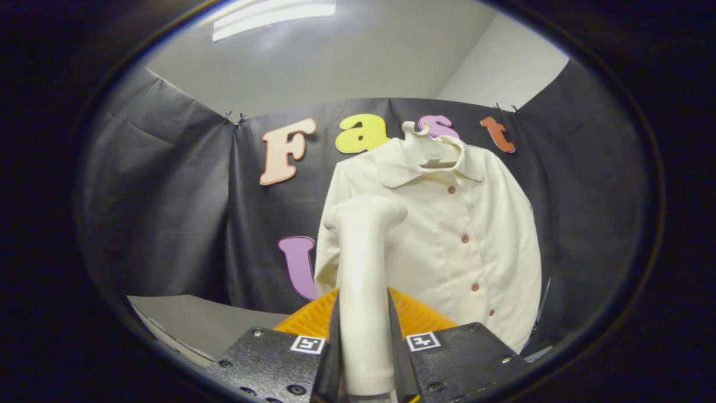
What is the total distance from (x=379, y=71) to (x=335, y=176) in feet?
6.687

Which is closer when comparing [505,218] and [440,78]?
[505,218]

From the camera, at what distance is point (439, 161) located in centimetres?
33.2

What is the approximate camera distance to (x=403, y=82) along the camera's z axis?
1.759 m

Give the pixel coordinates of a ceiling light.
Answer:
(275, 13)

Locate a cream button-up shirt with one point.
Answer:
[454,247]

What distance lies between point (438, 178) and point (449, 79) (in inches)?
92.80

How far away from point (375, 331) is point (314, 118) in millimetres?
962

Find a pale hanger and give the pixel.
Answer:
(423, 139)

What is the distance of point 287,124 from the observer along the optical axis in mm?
820

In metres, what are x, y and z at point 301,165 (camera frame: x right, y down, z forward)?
(-0.230, -0.171, 0.738)

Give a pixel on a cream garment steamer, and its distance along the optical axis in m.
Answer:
(365, 270), 0.120 m

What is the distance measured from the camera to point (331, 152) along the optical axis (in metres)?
0.753

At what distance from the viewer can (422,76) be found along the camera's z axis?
5.401 feet

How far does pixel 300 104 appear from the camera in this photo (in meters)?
1.880

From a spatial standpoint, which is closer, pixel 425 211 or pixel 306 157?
pixel 425 211

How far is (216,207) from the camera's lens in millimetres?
593

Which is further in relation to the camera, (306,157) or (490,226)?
(306,157)

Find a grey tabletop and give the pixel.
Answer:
[194,322]

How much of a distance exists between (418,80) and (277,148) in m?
1.989

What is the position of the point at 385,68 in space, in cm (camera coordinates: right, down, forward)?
(27.5, -166.6, 155.0)

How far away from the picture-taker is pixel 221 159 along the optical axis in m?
0.688
